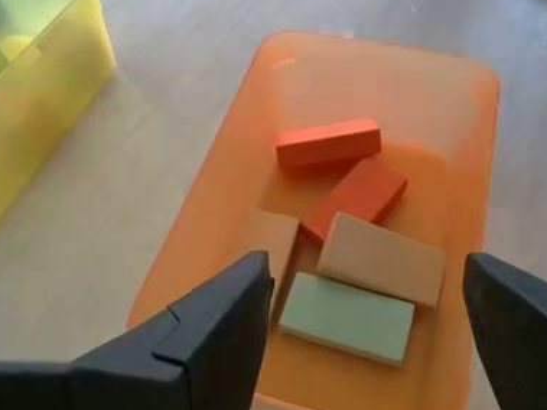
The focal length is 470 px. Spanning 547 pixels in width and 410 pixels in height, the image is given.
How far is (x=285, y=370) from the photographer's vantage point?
0.230m

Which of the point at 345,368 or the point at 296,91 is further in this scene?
the point at 296,91

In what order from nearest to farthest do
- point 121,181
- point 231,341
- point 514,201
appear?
point 231,341, point 514,201, point 121,181

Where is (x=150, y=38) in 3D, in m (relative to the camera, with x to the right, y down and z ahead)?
(-0.094, -0.128, 0.364)

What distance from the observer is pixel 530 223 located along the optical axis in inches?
9.98

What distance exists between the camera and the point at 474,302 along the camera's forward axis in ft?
0.318

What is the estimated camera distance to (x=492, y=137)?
0.671 ft

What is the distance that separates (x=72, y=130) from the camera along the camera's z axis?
324 mm

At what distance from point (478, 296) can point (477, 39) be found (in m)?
0.295

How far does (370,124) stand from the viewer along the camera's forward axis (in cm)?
26.1

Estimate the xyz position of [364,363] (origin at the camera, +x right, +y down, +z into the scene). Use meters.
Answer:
(0.045, 0.077, 0.227)

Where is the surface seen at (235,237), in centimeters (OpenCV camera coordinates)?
(-1.9, 1.7, 24.9)

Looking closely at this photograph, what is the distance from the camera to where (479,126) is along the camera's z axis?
233mm

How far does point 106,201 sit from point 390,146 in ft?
0.583

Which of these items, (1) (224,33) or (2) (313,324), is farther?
(1) (224,33)

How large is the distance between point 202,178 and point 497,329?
0.152 meters

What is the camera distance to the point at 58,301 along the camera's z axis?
26.3 cm

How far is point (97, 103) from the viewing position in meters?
0.335

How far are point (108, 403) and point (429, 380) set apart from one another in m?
0.202

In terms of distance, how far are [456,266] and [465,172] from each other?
0.054 meters

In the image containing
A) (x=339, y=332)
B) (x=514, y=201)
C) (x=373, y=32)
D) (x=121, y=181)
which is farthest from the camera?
(x=373, y=32)

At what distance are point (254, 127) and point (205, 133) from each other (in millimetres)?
63

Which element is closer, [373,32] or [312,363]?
[312,363]
